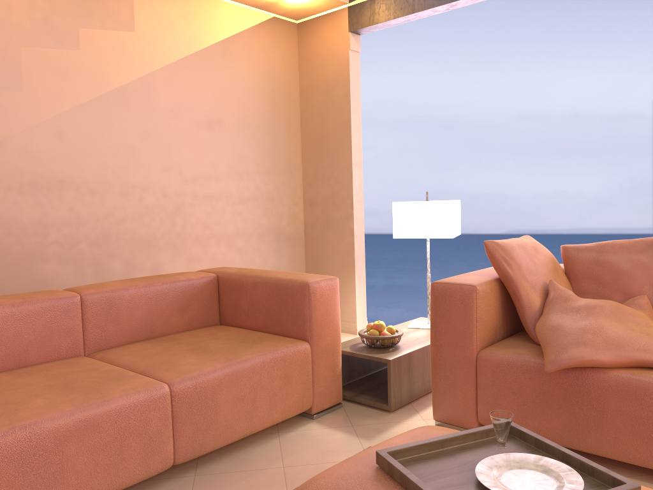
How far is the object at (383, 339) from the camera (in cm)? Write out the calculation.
Opposite edges: (358, 334), (403, 334)
Actual span ≈ 23.5 cm
Span in the image = 403 − 358 = 45 px
Focal length ≈ 570 px
Distance = focal length × actual span ÷ span in the image = 570 × 23.5 ÷ 45 = 297.7 cm
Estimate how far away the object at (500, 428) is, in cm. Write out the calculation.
Opposite edges: (501, 409), (501, 447)
Actual span ≈ 10.0 cm
Span in the image = 447 − 409 = 38 px
Distance = focal length × actual span ÷ span in the image = 570 × 10.0 ÷ 38 = 150.0 cm
